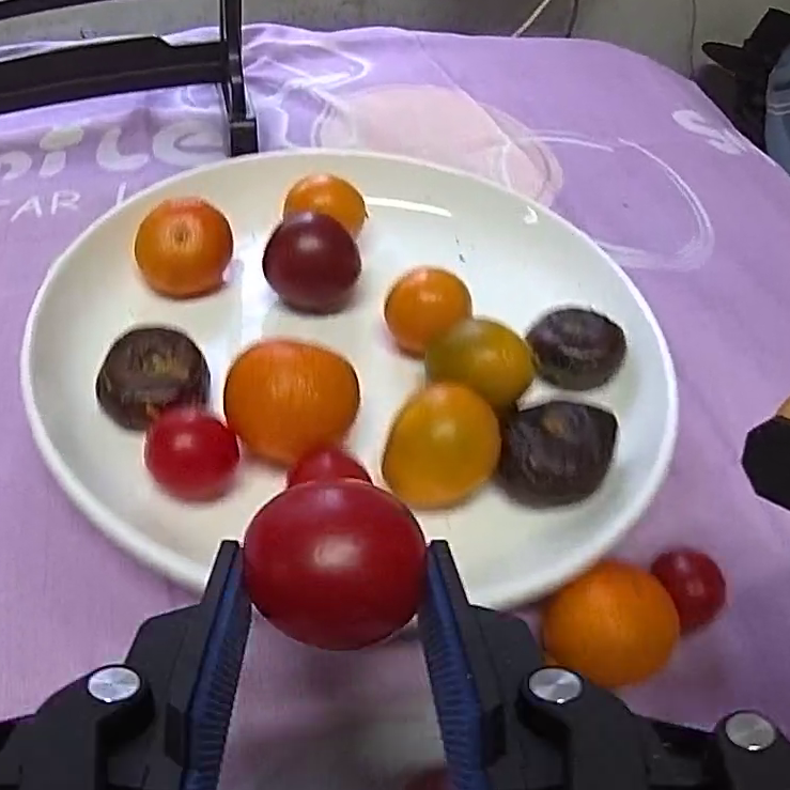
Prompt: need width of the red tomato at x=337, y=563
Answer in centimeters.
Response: about 3.0 cm

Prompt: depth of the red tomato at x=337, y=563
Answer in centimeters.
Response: about 10.3 cm

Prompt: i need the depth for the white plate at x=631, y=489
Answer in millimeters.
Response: about 202 mm

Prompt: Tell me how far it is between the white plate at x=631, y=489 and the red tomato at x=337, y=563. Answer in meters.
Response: about 0.140 m

